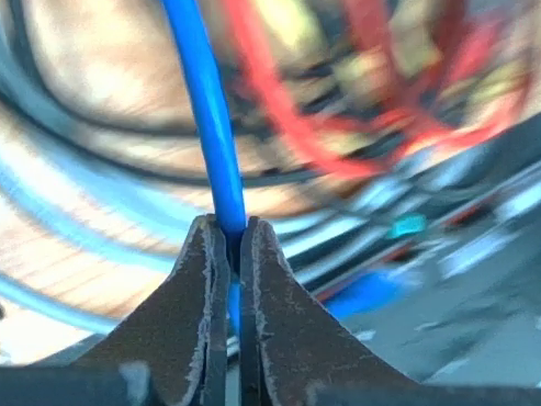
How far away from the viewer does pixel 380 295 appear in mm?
344

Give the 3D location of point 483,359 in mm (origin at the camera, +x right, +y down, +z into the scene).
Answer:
(115, 84, 398)

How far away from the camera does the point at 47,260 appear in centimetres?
23.8

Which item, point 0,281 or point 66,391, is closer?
point 66,391

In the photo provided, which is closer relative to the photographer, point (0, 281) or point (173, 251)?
point (0, 281)

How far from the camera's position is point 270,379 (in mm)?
72

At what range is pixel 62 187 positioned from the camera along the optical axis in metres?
0.24

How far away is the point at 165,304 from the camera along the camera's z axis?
0.319 feet

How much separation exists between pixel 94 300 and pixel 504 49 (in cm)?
25.3

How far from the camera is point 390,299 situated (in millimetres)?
350

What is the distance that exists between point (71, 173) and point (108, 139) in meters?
0.02

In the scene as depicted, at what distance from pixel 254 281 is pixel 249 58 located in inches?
6.19

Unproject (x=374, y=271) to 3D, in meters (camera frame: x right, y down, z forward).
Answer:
(0.048, 0.032, 0.340)

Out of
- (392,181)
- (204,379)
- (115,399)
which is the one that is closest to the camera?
(115,399)

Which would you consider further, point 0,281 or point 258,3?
point 258,3

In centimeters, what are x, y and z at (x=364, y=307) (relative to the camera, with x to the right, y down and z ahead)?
(4.3, 4.8, 33.8)

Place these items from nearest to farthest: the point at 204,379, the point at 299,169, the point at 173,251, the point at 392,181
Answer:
the point at 204,379 → the point at 173,251 → the point at 299,169 → the point at 392,181

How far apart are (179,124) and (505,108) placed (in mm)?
195

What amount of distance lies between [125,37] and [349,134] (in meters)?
0.10

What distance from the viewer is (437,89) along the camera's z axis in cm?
32.3

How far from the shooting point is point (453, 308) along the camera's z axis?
0.38 metres

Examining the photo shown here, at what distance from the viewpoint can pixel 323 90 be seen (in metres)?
0.29

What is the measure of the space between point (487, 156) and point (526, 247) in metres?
0.06
